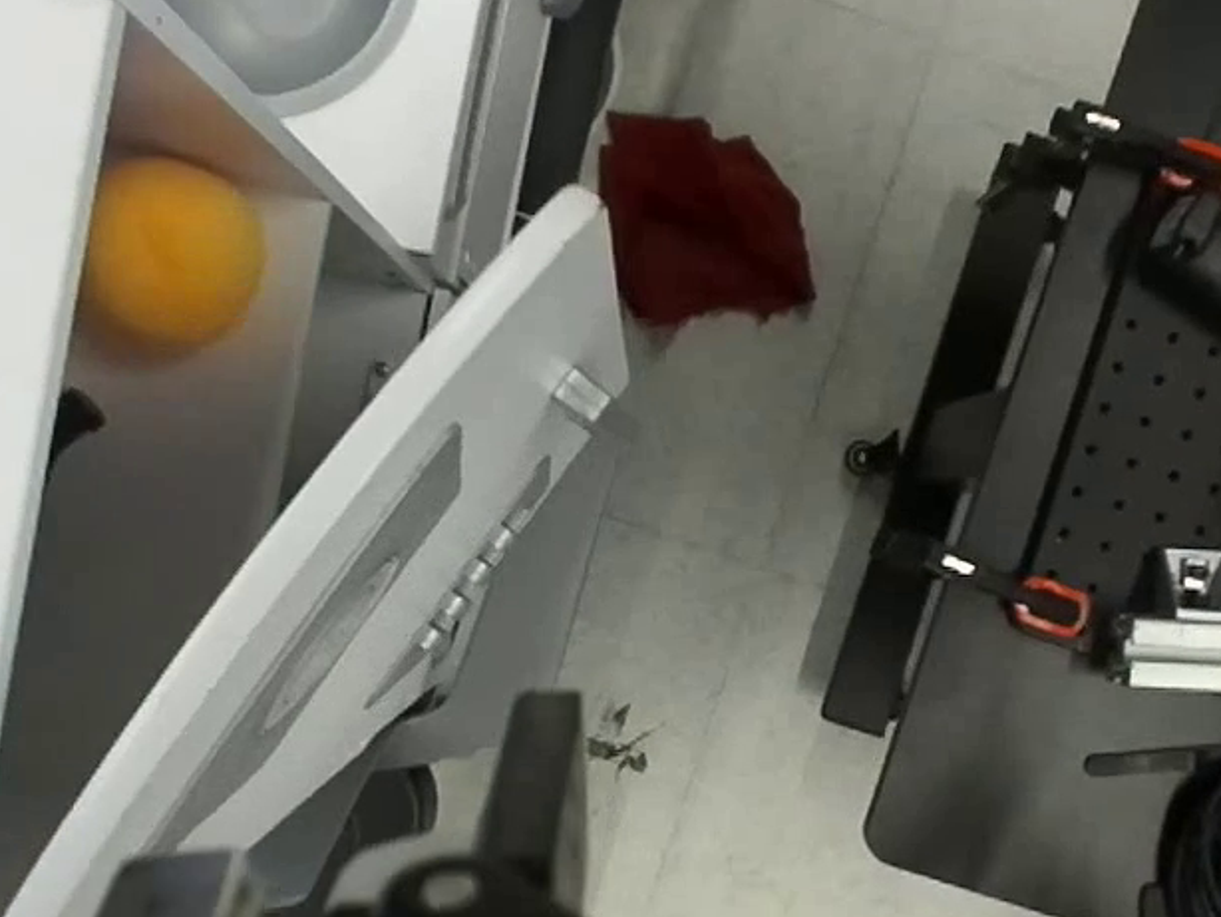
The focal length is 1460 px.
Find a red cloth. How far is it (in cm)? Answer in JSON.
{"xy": [695, 193], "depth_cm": 158.0}
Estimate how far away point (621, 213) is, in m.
1.597
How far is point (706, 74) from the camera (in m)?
1.611
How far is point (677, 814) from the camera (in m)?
1.622
